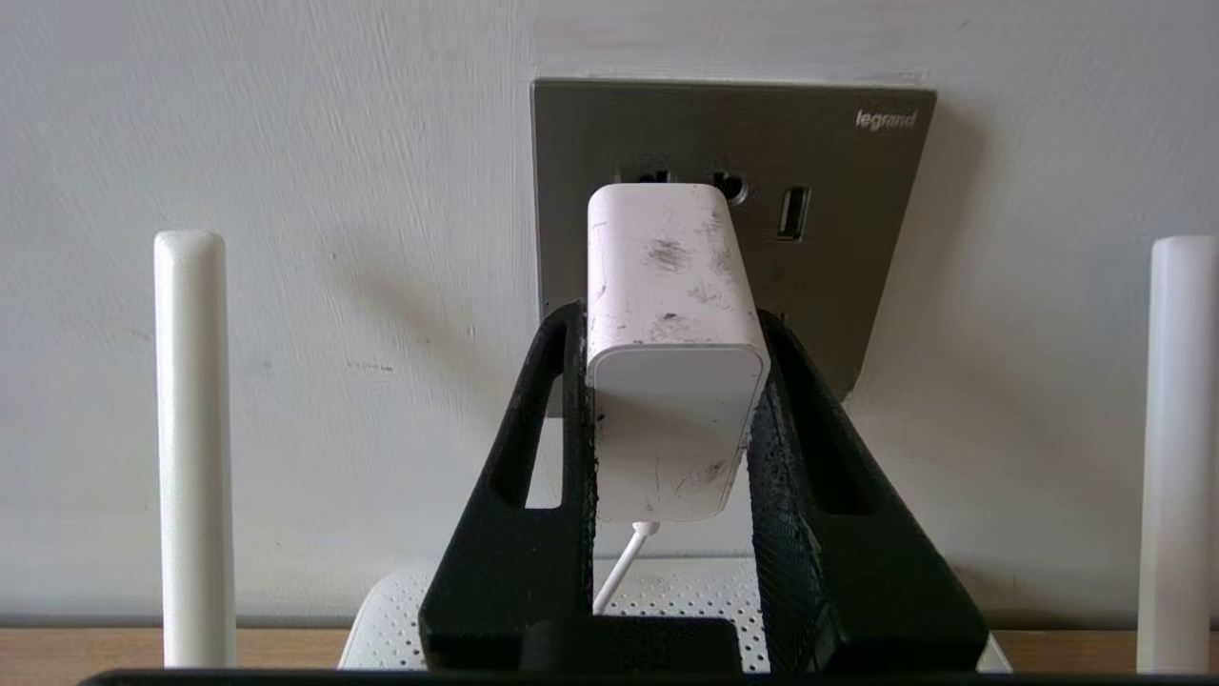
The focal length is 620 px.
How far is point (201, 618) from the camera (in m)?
0.140
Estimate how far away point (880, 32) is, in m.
0.132
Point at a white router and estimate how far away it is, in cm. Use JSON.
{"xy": [386, 618], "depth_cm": 19.2}
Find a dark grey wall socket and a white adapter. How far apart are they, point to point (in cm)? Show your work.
Dark grey wall socket: at (839, 229), depth: about 14.7 cm
White adapter: at (668, 285), depth: about 10.5 cm
Difference across the image: about 4.8 cm
Depth difference = 14.7 - 10.5 = 4.2 cm
Total distance = sqrt(difference across the image^2 + depth difference^2) = sqrt(4.8^2 + 4.2^2) = 6.4 cm
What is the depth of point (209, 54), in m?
0.134
